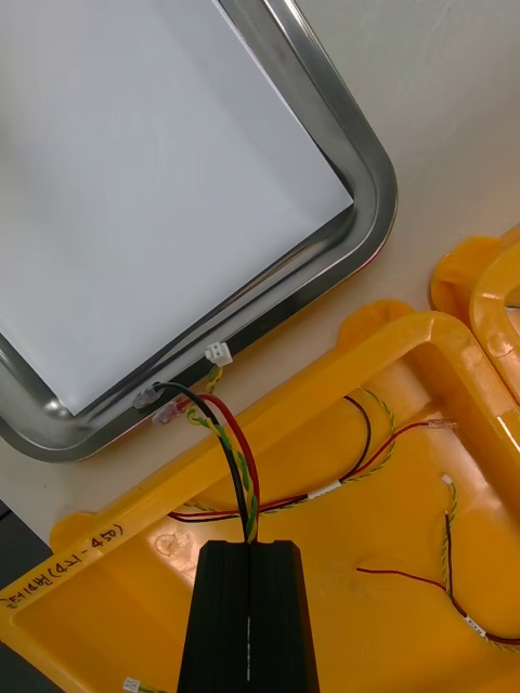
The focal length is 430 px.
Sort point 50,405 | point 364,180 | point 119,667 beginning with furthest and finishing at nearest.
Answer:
point 119,667 → point 50,405 → point 364,180

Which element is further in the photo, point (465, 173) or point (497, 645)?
point (497, 645)

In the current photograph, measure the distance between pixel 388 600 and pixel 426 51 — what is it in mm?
352

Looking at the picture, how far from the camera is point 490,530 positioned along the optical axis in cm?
29.4

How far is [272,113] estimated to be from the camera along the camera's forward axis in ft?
0.718

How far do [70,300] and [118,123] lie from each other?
0.329 ft

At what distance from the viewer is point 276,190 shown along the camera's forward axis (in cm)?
23.0

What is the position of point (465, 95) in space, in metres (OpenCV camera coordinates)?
(0.111, -0.130, 0.219)

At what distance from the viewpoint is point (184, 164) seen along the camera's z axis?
22.7 cm

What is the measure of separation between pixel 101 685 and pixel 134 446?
15.0 cm

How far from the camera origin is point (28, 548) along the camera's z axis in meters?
0.351

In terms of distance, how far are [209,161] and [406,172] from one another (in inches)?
4.20

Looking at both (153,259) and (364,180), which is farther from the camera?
(153,259)

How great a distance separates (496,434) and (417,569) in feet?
0.513

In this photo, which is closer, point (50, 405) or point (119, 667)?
point (50, 405)

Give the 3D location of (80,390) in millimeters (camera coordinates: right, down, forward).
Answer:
(-106, 27, 266)

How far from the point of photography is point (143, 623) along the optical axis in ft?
1.039

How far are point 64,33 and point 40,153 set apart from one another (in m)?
0.058

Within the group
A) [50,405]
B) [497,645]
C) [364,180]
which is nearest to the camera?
[364,180]

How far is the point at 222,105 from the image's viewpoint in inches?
8.60

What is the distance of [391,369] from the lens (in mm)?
260

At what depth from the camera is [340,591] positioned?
0.311 m

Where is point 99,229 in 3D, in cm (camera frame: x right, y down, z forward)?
(-8.4, -6.5, 23.7)
